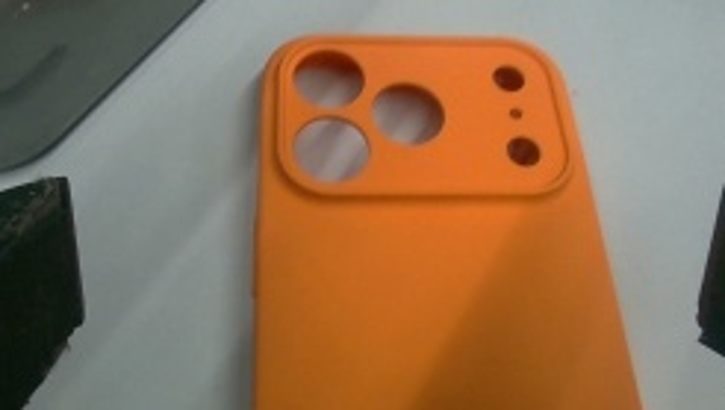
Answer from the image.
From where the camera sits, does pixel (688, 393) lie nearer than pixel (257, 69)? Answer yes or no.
Yes
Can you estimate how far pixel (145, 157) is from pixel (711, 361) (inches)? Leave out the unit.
5.5
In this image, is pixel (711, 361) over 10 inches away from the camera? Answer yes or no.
No
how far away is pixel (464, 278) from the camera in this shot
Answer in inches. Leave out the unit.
5.3
